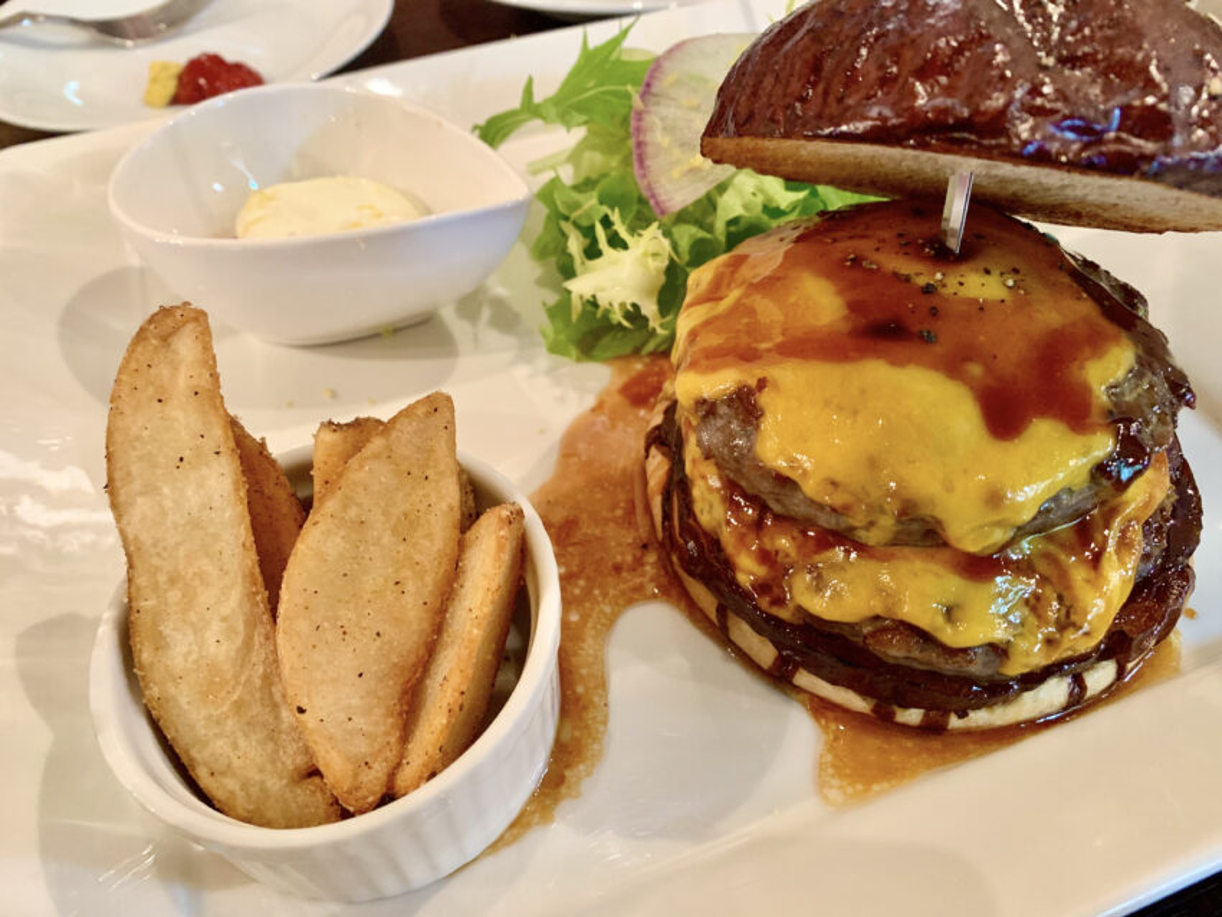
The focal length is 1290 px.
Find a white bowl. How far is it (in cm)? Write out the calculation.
Position in the image: (391, 827)
Edge pixels: (141, 801), (555, 723)
Size in pixels = √((555 − 141)² + (801 − 723)²) = 421 px
Real size ≈ 7.5 cm
Depth = focal length × real size ÷ size in pixels = 1290 × 7.5 ÷ 421 = 23.0 cm
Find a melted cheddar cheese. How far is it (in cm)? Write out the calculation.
Position in the image: (939, 582)
Edge pixels: (702, 526), (1129, 587)
Size in pixels = √((1129 − 702)² + (587 − 526)²) = 431 px
Real size ≈ 8.3 cm
Depth = focal length × real size ÷ size in pixels = 1290 × 8.3 ÷ 431 = 24.8 cm
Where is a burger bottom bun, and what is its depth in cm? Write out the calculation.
Position in the image: (848, 699)
Edge pixels: (654, 531), (1064, 712)
Size in pixels = √((1064 − 654)² + (712 − 531)²) = 448 px
Real size ≈ 9.2 cm
Depth = focal length × real size ÷ size in pixels = 1290 × 9.2 ÷ 448 = 26.5 cm
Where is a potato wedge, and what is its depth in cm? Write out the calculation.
Position in the image: (201, 581)
Edge pixels: (145, 322), (258, 822)
Size in pixels = √((258 − 145)² + (822 − 322)²) = 513 px
Real size ≈ 8.8 cm
Depth = focal length × real size ÷ size in pixels = 1290 × 8.8 ÷ 513 = 22.1 cm
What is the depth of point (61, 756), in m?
0.259
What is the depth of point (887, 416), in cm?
23.9
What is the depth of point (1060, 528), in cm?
24.9
